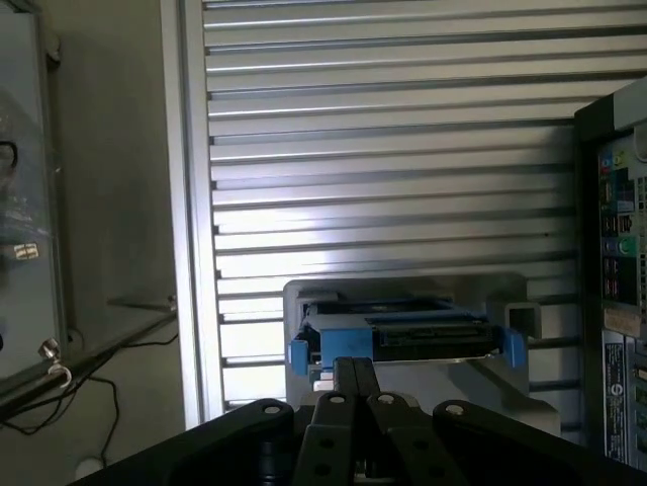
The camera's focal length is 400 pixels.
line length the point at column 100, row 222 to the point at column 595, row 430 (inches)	49
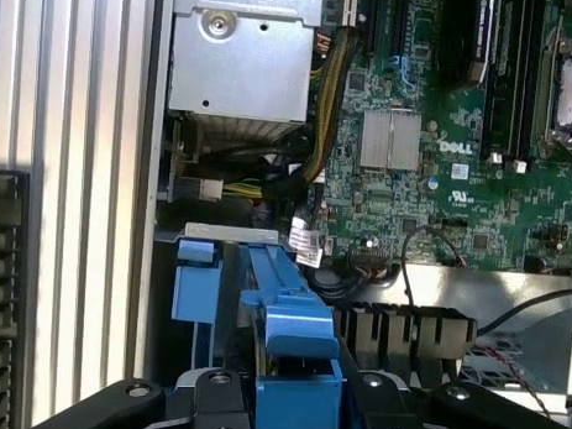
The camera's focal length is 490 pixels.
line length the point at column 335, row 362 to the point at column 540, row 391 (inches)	10
